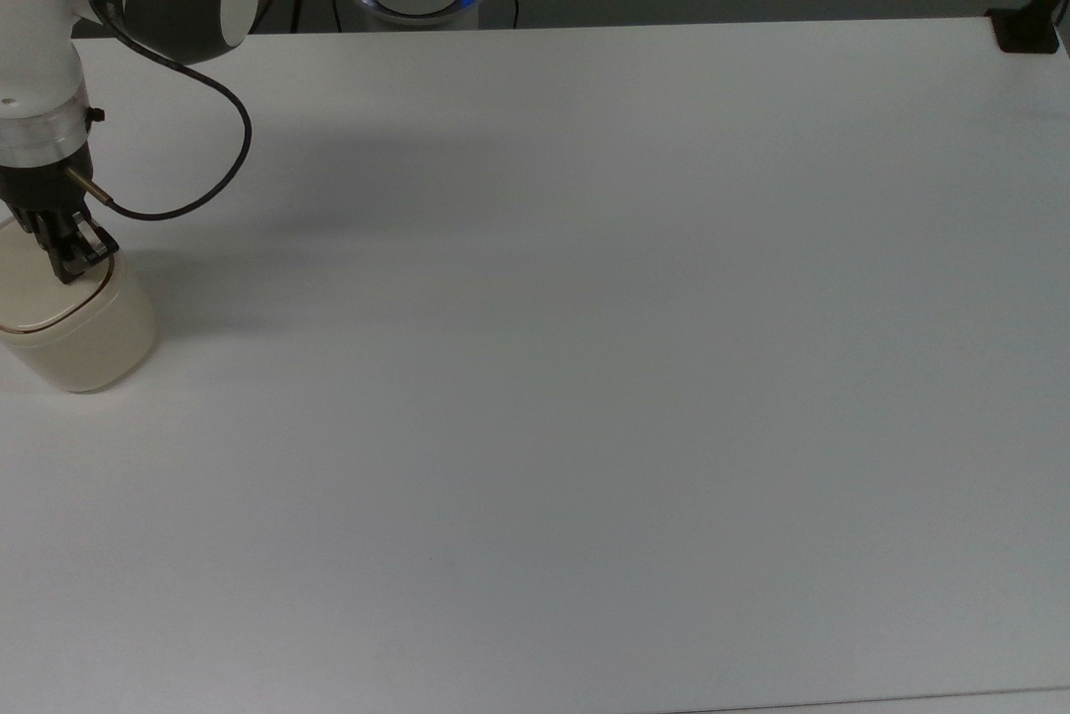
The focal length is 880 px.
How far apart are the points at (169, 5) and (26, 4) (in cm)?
8.3
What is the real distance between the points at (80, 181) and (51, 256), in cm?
12.3
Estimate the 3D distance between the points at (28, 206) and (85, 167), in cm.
5.0
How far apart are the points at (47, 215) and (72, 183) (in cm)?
5.2
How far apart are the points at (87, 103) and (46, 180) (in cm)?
6.6
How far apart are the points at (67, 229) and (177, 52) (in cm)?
18.3
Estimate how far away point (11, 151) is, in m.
0.60
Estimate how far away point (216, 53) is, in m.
0.60
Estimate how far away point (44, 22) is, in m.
0.53
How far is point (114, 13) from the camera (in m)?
0.58
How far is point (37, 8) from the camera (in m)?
0.52
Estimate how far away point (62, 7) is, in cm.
54.5
